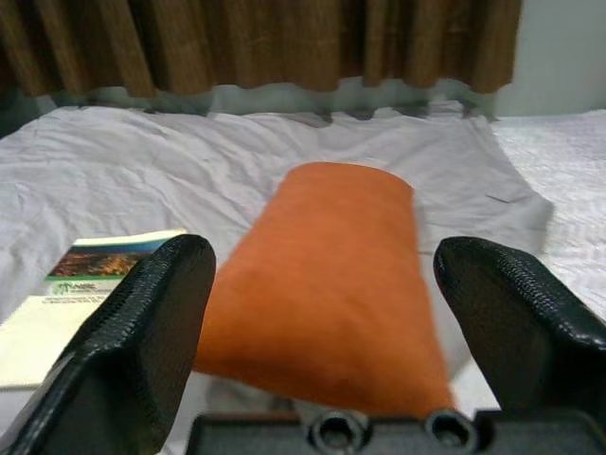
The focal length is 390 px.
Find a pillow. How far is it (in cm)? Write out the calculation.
Position in the image: (327, 275)
Edges: (222, 263), (431, 302)
Size in the image = √((431 - 222)² + (302 - 263)²) = 213 px
True size ≈ 19.7 cm
Distance from the camera = focal length × true size / size in the image = 390 × 19.7 / 213 = 36.1 cm
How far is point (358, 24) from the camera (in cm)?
92.5
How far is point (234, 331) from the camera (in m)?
0.289
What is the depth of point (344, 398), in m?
0.280
